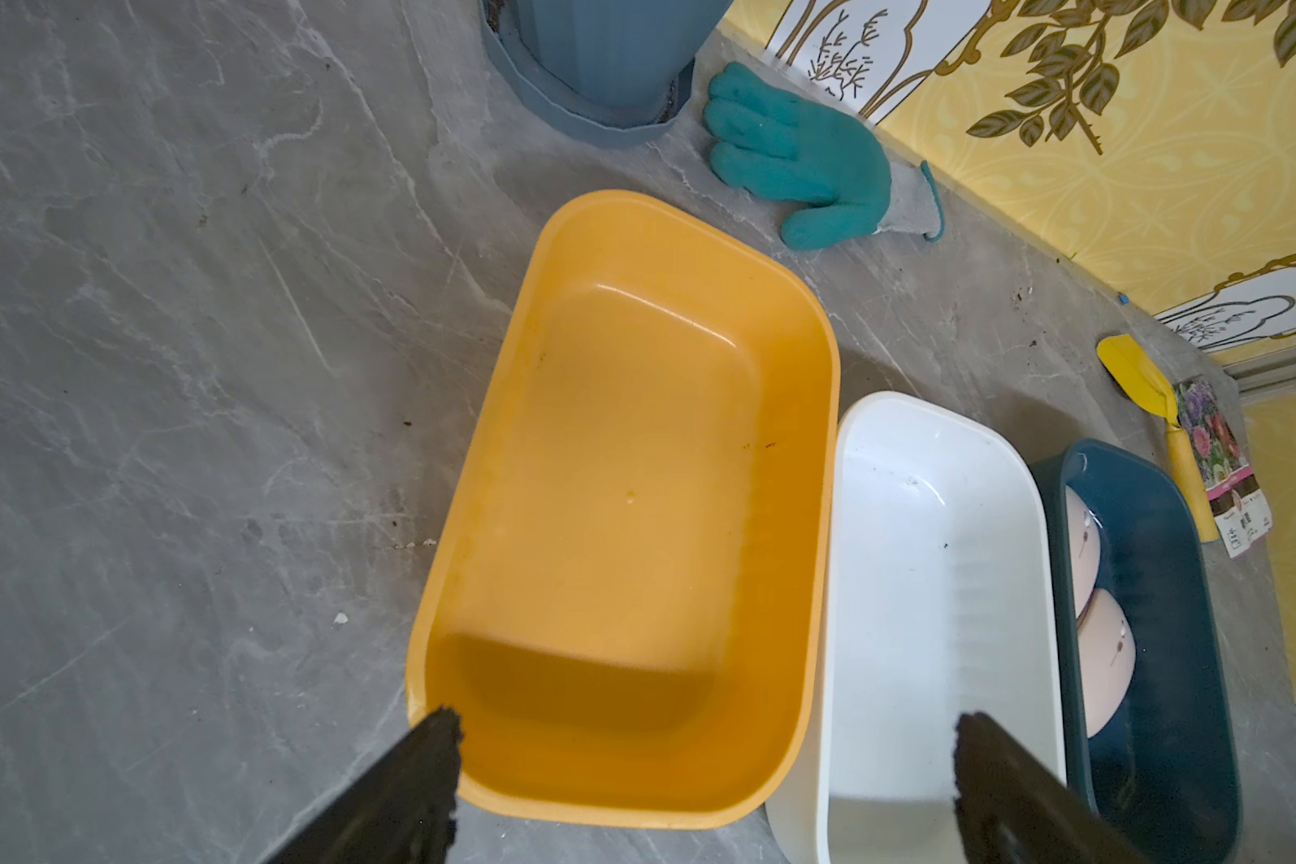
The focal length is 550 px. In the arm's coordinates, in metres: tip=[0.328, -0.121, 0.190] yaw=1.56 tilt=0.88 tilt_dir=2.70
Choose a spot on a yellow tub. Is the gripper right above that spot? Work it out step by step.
Yellow tub: at (631, 467)
Where the gripper would land: (523, 668)
Offset right in the image: about 0.047 m
Offset up in the image: about 0.093 m
Image right, in the arm's axes = (cos(yaw), sin(yaw)) = (cos(1.56), sin(1.56)) = (0.011, 1.000)
Image up, in the arm's axes = (-sin(yaw), cos(yaw)) = (-1.000, 0.011)
Move = offset right * image right + offset up * image up = 0.047 * (0.011, 1.000) + 0.093 * (-1.000, 0.011) = (-0.092, 0.048) m
Target = tip + move = (0.328, -0.121) + (-0.092, 0.048) = (0.236, -0.073) m
Distance to move = sqrt((-0.092)^2 + 0.048^2) = 0.104 m
Lined up (within 0.02 m)? 0.104 >= 0.02, so no
